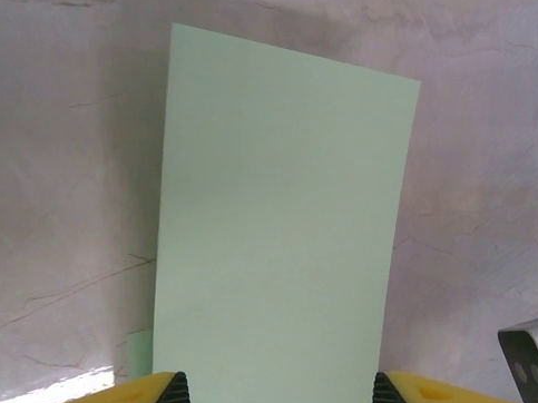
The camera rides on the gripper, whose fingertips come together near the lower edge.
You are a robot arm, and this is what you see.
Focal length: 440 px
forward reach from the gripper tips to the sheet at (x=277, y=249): 8 centimetres
